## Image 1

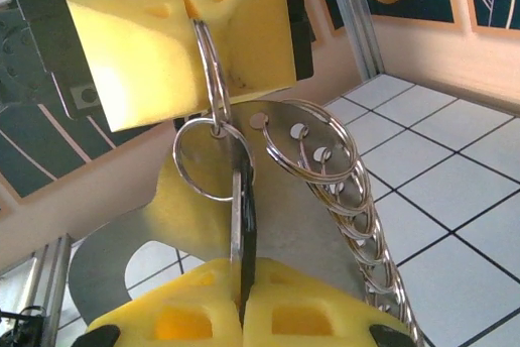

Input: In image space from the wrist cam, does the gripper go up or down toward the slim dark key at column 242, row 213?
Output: up
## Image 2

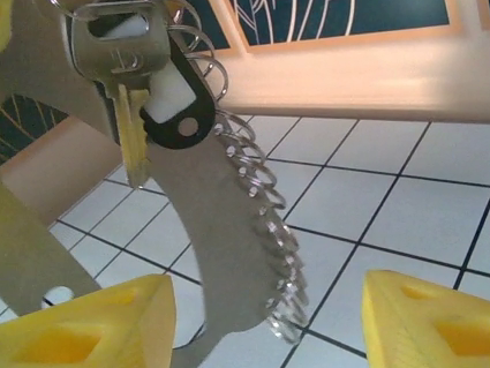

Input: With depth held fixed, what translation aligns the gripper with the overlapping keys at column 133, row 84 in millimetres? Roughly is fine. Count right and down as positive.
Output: (-36, -27)
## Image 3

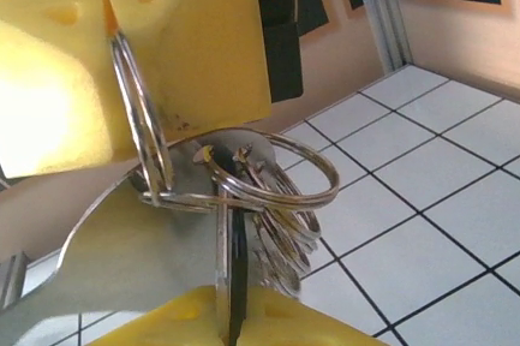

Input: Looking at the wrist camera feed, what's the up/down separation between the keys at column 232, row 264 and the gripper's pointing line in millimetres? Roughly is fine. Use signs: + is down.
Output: -19
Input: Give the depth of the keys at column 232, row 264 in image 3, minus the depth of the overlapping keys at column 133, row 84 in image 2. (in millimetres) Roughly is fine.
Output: -45
